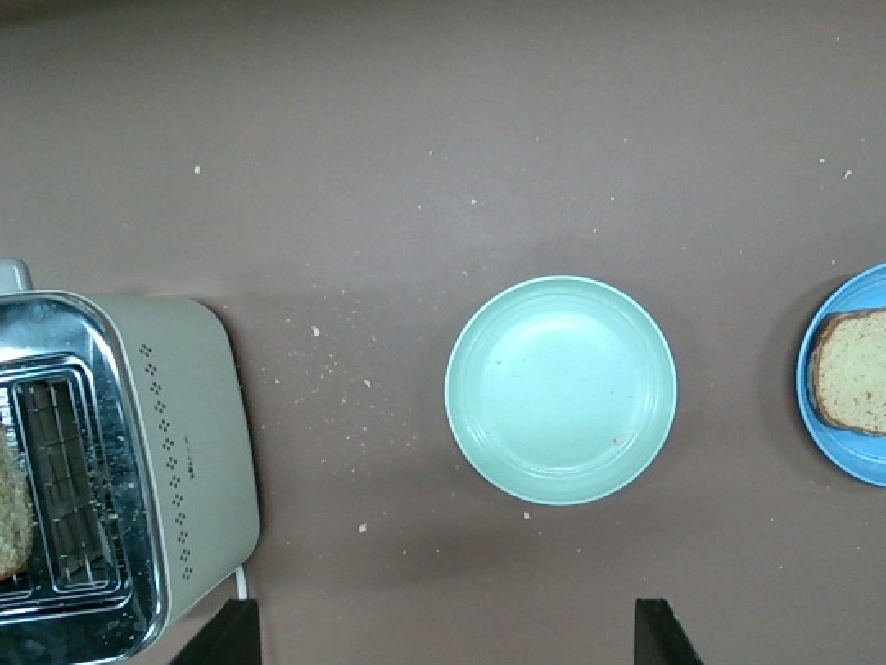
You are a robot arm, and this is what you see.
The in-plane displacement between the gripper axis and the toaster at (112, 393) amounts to 9.0 inches left and 1.1 inches up.
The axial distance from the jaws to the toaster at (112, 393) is 9.4 inches.
